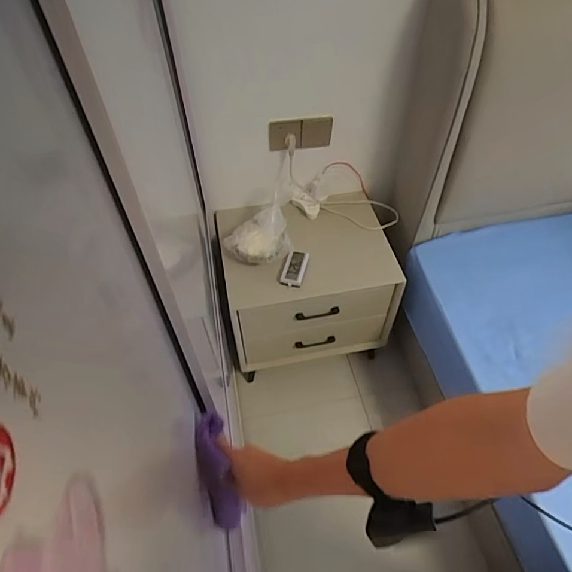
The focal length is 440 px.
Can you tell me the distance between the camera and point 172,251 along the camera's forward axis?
112.7 centimetres

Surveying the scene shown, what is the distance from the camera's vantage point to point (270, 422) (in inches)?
57.06

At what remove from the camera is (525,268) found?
121.4 centimetres

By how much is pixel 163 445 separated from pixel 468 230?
1073mm

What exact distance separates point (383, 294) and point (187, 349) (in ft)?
2.66

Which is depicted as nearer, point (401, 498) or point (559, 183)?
point (401, 498)

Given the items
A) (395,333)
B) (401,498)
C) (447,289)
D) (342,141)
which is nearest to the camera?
(401,498)

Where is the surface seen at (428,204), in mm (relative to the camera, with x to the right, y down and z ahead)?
(394, -227, 1226)

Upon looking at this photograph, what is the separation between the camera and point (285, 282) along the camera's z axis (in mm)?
1164

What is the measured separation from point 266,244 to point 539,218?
82.9 cm

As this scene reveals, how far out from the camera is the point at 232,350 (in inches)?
52.98

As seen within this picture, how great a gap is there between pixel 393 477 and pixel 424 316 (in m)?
0.80

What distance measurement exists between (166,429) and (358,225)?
875 millimetres

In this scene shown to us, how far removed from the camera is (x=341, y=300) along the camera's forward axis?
121.6cm

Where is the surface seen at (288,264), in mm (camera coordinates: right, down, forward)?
(6, -57, 1180)

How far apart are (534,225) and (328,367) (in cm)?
75.5

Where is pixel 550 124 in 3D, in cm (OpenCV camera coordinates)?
(70.5, -43.0, 117.7)

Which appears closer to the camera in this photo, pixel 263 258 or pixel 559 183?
pixel 263 258

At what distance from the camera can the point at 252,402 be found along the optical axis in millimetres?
1442

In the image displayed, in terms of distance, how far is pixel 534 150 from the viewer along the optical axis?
47.83 inches

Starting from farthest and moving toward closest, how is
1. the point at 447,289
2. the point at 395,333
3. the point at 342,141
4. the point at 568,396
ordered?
1. the point at 395,333
2. the point at 342,141
3. the point at 447,289
4. the point at 568,396

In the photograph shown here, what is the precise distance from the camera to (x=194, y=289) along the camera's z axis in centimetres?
117.5

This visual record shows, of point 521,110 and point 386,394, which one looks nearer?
point 521,110
